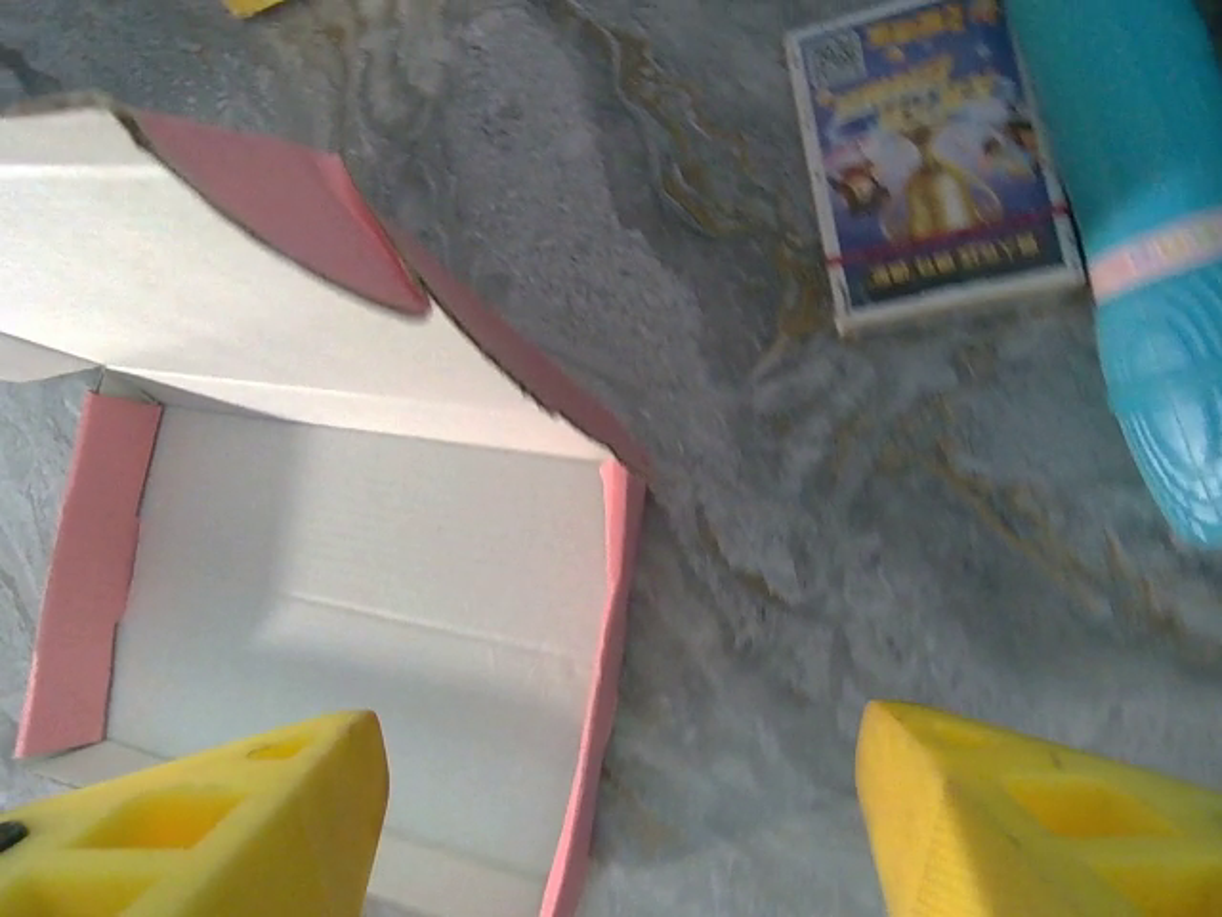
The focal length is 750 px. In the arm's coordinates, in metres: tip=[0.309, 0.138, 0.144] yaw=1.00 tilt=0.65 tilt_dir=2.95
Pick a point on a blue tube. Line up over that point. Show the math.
Blue tube: at (1127, 77)
Spot straight below the gripper: (740, 645)
Gap right in the image ≈ 0.098 m
Gap up in the image ≈ 0.128 m
Image right, in the arm's axes = (cos(yaw), sin(yaw)) = (cos(1.00), sin(1.00)) = (0.540, 0.841)
Image up, in the arm's axes = (-sin(yaw), cos(yaw)) = (-0.841, 0.540)
Move = gap right × image right + gap up × image up = 0.098 × (0.540, 0.841) + 0.128 × (-0.841, 0.540) = (-0.055, 0.152) m
New position = tip + move = (0.309, 0.138) + (-0.055, 0.152) = (0.254, 0.290) m
Distance to move = √((-0.055)² + 0.152²) = 0.162 m
Lined up before the move (within 0.02 m)? 0.162 ≥ 0.02, so no
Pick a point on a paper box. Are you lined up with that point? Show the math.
Paper box: at (346, 497)
Spot straight below the gripper: (740, 645)
Gap right in the image ≈ -0.133 m
Gap up in the image ≈ 0.049 m
Image right, in the arm's axes = (cos(yaw), sin(yaw)) = (cos(1.00), sin(1.00)) = (0.540, 0.841)
Image up, in the arm's axes = (-sin(yaw), cos(yaw)) = (-0.841, 0.540)
Move = gap right × image right + gap up × image up = -0.133 × (0.540, 0.841) + 0.049 × (-0.841, 0.540) = (-0.113, -0.085) m
New position = tip + move = (0.309, 0.138) + (-0.113, -0.085) = (0.196, 0.053) m
Distance to move = √((-0.113)² + (-0.085)²) = 0.141 m
Lined up (within 0.02 m)? 0.141 ≥ 0.02, so no
